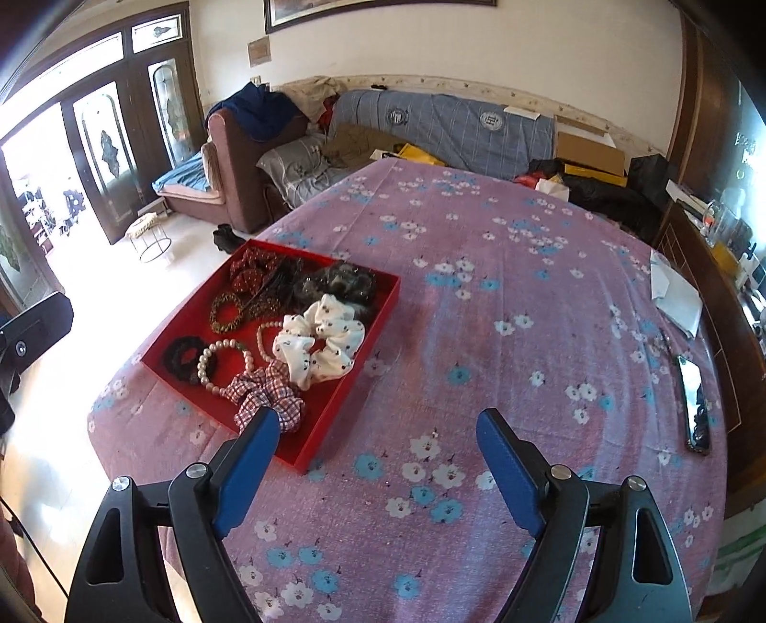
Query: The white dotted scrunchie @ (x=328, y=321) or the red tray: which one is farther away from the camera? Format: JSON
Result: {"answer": "red tray"}
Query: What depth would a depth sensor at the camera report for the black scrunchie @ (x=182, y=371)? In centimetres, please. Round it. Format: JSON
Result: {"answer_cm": 28}
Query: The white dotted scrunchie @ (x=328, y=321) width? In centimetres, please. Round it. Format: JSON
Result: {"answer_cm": 8}
